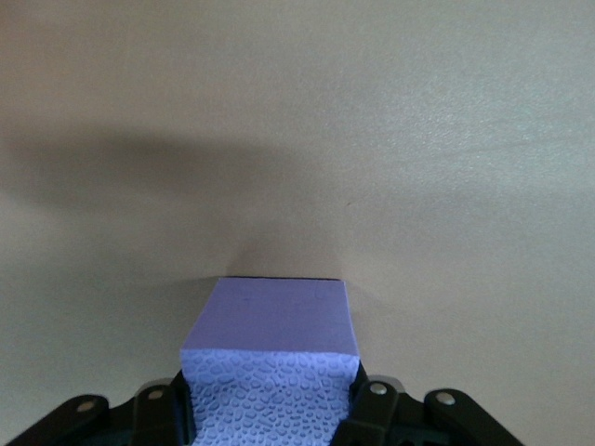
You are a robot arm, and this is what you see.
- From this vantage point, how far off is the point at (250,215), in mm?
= 171
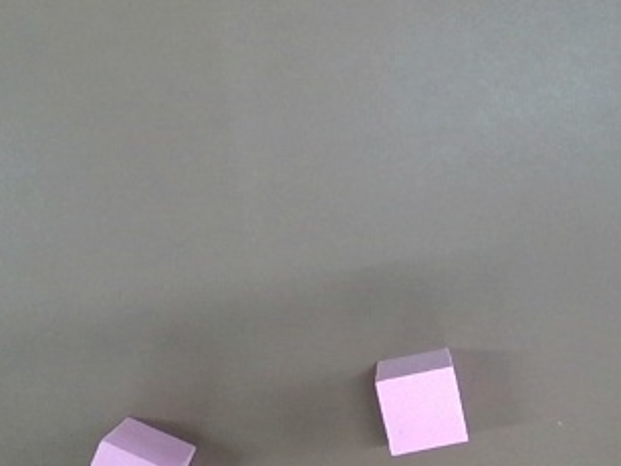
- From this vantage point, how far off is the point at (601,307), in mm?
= 611
